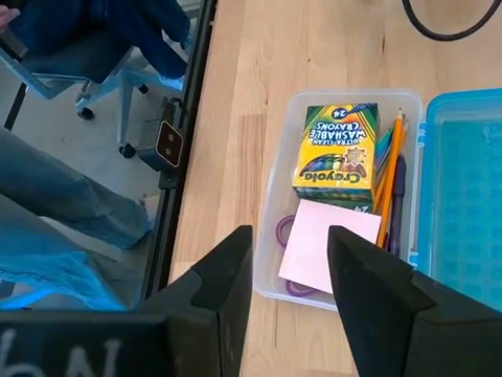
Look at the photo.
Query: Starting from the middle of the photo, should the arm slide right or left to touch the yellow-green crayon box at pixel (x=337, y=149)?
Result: Right.
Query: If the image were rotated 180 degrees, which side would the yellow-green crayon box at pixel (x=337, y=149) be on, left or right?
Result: Left.
